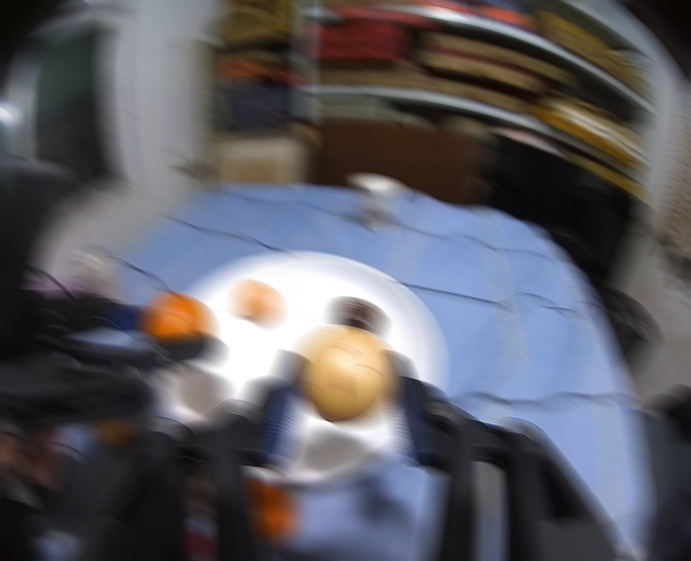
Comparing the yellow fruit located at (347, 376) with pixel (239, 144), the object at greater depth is pixel (239, 144).
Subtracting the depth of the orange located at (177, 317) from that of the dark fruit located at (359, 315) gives 123 mm.
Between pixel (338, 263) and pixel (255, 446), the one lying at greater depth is pixel (338, 263).
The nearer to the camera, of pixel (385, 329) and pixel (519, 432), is pixel (519, 432).
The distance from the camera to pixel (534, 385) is 221 mm.
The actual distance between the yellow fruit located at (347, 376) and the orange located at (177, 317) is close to 115 mm.
